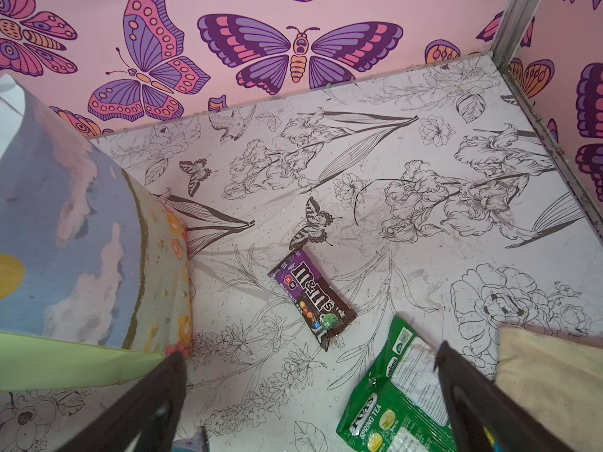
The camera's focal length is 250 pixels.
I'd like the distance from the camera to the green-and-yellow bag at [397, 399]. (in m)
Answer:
Roughly 0.261 meters
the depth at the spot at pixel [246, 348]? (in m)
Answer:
Roughly 0.346 meters
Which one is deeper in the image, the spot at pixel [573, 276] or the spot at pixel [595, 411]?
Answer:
The spot at pixel [573, 276]
